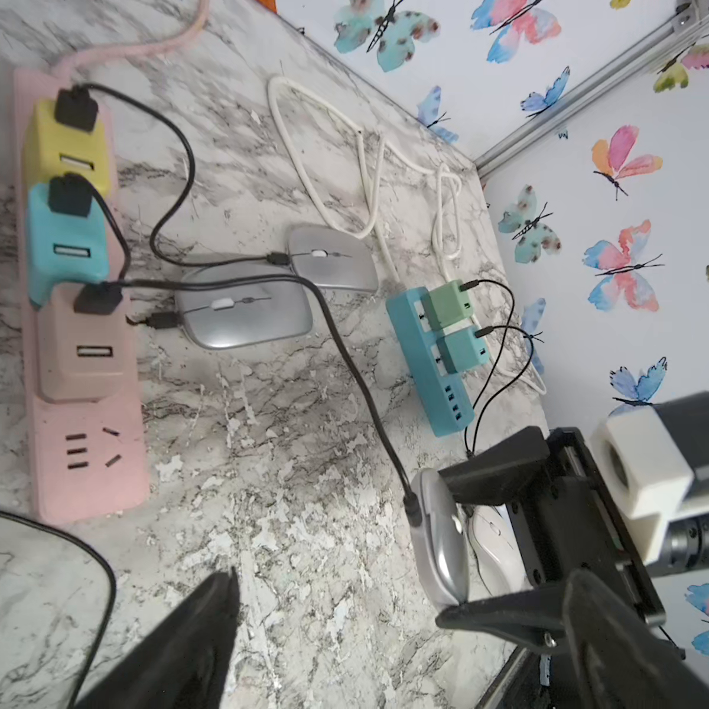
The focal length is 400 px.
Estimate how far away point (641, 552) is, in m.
0.186
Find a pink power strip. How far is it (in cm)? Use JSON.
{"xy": [87, 436], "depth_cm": 19.5}
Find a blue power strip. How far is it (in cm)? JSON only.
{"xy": [442, 390], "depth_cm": 44.1}
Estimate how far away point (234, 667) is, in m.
0.241
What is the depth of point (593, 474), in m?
0.222
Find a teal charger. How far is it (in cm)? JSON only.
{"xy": [67, 237], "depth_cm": 17.2}
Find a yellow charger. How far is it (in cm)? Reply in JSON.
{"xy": [59, 149], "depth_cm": 17.8}
